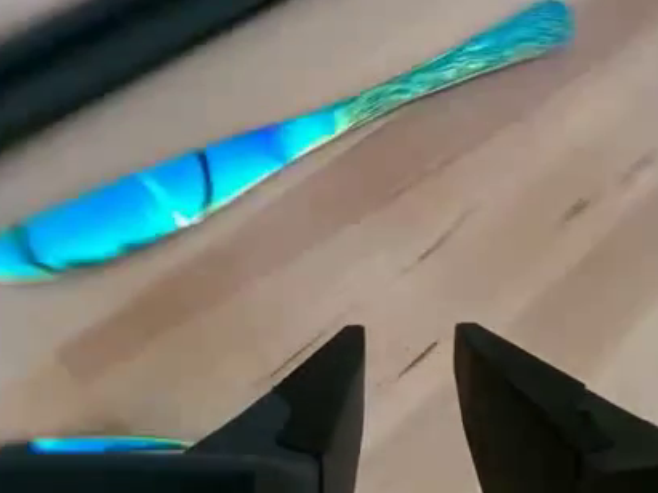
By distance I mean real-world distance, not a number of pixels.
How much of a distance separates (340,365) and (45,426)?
0.114 meters

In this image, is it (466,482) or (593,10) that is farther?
(593,10)

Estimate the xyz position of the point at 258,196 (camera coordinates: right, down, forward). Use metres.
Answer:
(-0.023, -0.017, 0.174)

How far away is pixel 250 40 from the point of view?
177 mm

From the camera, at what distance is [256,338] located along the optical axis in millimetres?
171

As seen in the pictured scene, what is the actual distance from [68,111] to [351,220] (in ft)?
0.303

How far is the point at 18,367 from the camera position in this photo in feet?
0.500

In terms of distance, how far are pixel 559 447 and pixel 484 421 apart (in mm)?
26

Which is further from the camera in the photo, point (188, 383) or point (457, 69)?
point (457, 69)

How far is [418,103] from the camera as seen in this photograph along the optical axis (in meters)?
0.193

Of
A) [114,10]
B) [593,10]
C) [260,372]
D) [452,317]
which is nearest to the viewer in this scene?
[114,10]

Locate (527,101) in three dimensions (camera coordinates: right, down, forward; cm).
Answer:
(8.1, -5.9, 20.7)

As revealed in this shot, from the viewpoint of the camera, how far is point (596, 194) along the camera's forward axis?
214 millimetres

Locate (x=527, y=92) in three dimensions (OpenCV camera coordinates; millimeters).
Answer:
(81, -63, 207)

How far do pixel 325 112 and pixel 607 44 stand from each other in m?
0.137

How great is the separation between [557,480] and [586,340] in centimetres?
16.8

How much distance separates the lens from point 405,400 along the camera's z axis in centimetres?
18.4

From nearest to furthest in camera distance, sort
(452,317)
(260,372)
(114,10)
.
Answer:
(114,10), (260,372), (452,317)

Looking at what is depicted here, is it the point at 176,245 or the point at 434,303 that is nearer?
the point at 176,245

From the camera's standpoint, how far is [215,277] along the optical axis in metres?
0.169

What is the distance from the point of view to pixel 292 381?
0.254 feet

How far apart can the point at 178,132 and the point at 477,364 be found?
0.123 m

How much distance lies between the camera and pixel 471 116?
199 millimetres
